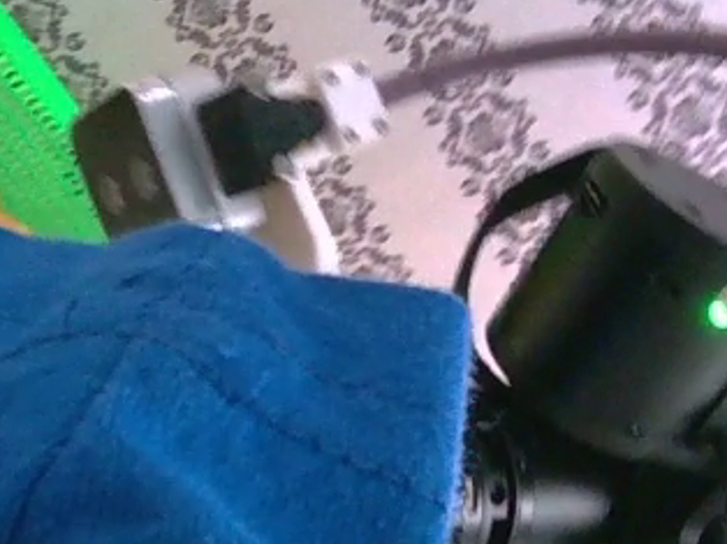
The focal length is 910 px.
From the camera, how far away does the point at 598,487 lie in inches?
9.66

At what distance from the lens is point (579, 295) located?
21.3cm

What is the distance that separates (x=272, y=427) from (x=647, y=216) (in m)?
0.15

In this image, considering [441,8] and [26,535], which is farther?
[441,8]

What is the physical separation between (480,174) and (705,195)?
1.518 feet

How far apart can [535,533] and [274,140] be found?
0.390 ft

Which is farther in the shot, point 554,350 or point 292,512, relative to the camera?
point 554,350

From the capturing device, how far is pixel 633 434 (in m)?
0.22

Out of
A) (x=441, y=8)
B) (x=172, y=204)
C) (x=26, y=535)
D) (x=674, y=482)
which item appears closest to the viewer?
(x=26, y=535)

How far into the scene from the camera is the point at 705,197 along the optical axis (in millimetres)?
222

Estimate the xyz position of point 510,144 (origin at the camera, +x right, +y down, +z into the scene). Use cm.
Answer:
(10.8, -9.3, 67.7)

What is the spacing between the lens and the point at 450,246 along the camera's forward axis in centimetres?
69.8

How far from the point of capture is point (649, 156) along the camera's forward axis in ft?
0.75

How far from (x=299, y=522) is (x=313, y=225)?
136 mm

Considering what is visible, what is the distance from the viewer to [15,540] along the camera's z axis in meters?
0.07

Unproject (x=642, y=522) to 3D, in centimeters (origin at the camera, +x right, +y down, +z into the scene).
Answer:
(7.6, 6.9, 25.0)

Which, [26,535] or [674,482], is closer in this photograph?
[26,535]

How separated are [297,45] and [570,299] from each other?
1.636 feet

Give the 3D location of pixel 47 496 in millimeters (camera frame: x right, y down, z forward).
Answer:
(-23, 17, 66)

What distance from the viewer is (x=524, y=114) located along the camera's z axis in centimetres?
67.2

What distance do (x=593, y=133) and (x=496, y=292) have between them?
0.14m

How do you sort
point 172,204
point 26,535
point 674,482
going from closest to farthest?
1. point 26,535
2. point 172,204
3. point 674,482

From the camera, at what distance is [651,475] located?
0.820 ft
